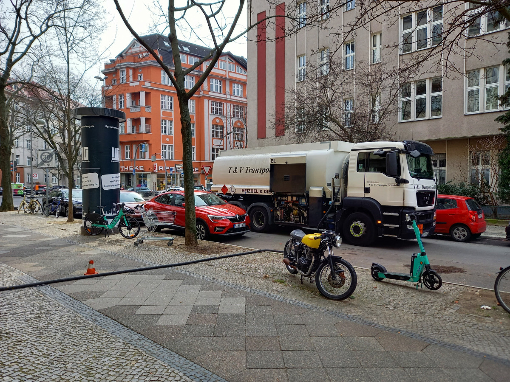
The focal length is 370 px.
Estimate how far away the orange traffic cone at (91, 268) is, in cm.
667.6
